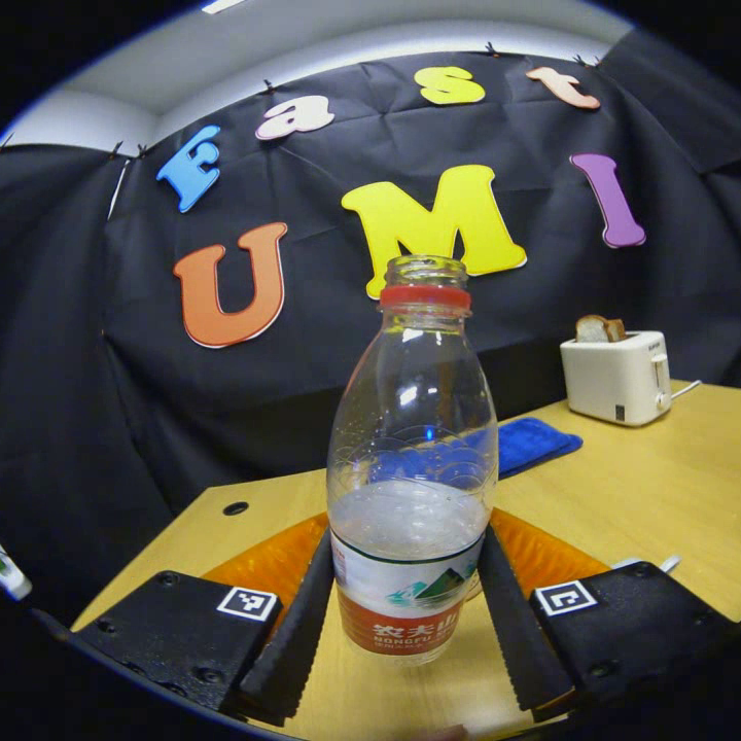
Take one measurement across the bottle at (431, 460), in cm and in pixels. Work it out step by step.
True size ≈ 5.4 cm
Edges: (327, 460), (497, 460)
Apparent size = 497 − 327 = 170 px
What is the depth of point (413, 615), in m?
0.090
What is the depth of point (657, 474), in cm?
30.0
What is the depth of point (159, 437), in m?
0.606
